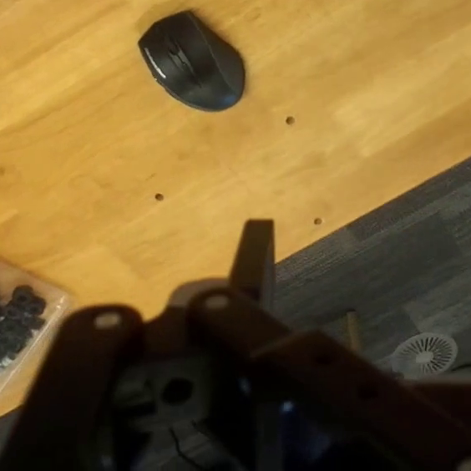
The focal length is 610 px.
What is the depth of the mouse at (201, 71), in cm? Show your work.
Real size ≈ 10.1 cm
Edges: (150, 25), (236, 102)
Size in the image = √((236 - 150)² + (102 - 25)²) = 115 px
Depth = focal length × real size / size in the image = 610 × 10.1 / 115 = 53.6 cm
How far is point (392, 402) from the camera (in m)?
0.082
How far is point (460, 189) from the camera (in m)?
1.653
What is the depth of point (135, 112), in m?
0.583
